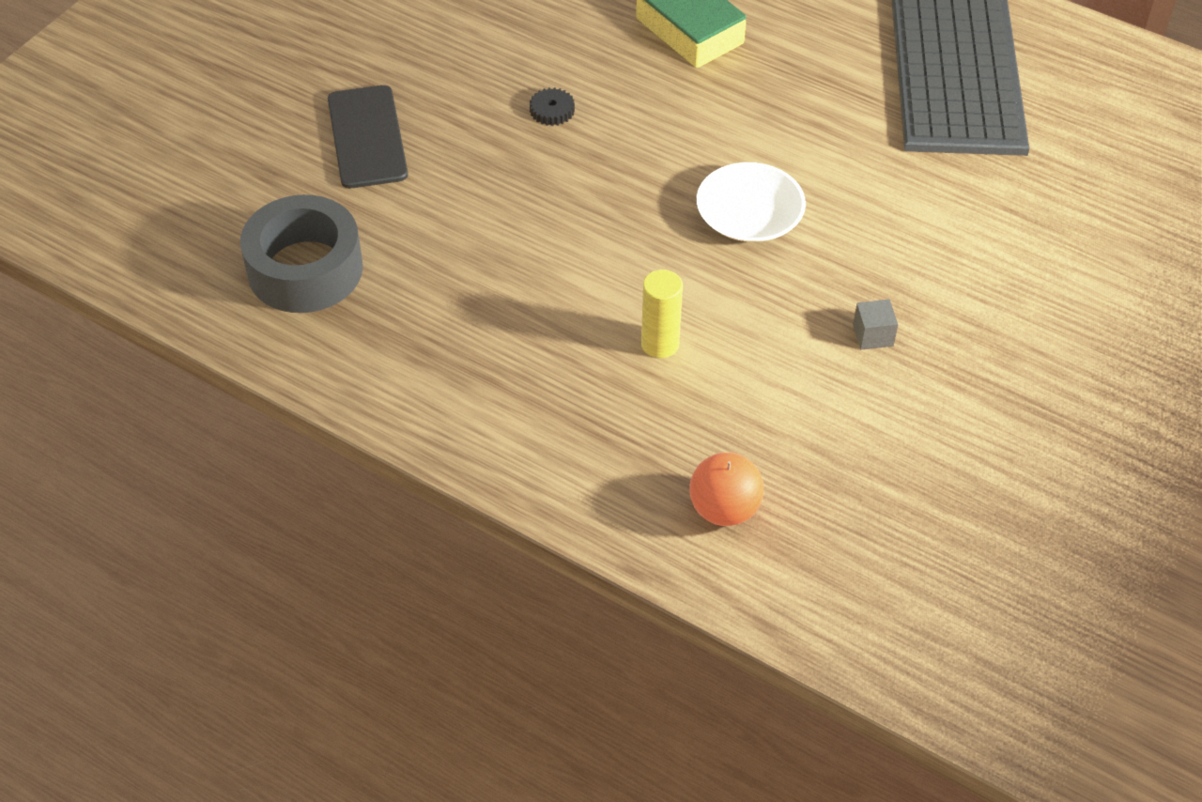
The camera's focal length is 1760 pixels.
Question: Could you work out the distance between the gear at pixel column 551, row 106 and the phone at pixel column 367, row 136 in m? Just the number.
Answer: 0.20

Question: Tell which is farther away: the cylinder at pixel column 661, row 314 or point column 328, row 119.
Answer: point column 328, row 119

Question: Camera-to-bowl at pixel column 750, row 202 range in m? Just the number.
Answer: 1.81

